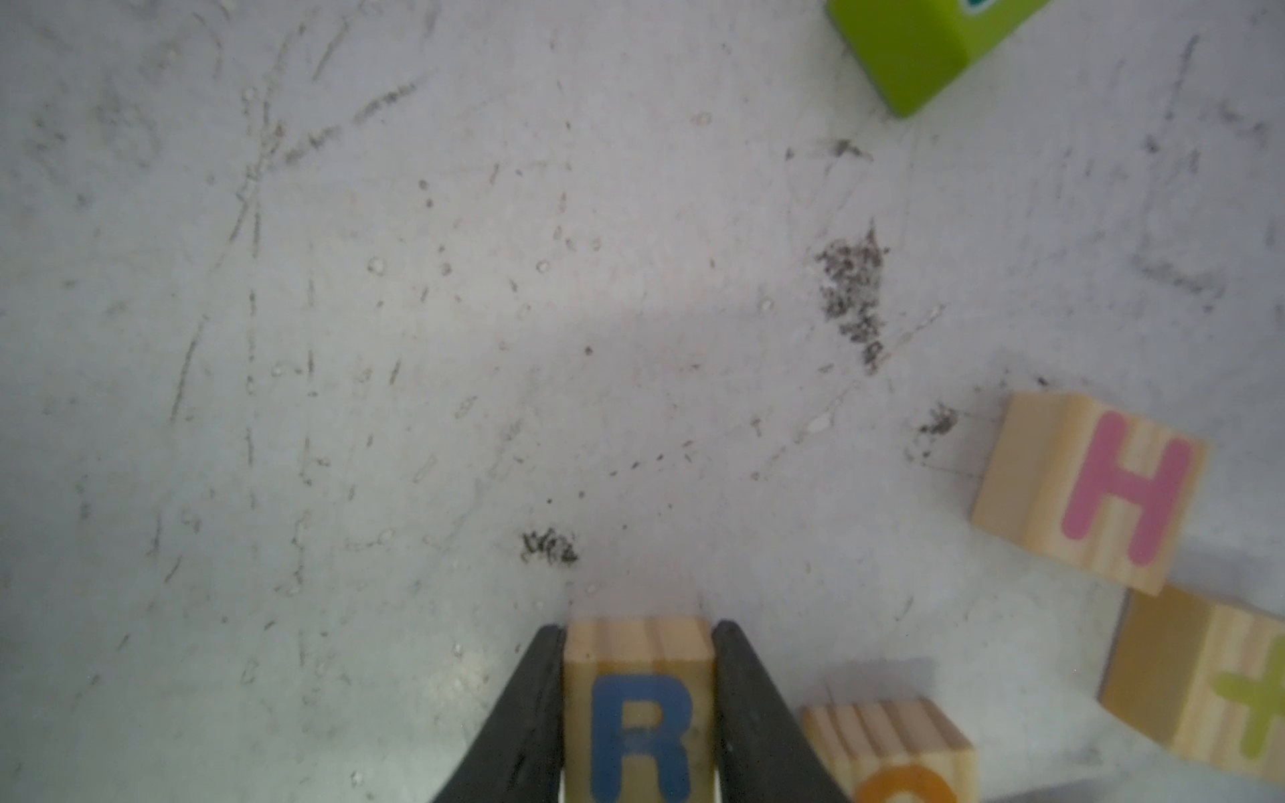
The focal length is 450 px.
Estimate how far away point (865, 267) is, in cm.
9.9
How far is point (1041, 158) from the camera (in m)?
0.099
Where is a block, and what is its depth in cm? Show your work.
Location: (1091, 480)
Edge pixels: (1062, 560), (1116, 410)
Span in the image = √((1116 − 1062)² + (560 − 410)²) = 159 px
True span ≈ 2.9 cm
Distance from the camera = focal length × true span / span in the image = 450 × 2.9 / 159 = 8.2 cm
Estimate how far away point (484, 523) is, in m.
0.098
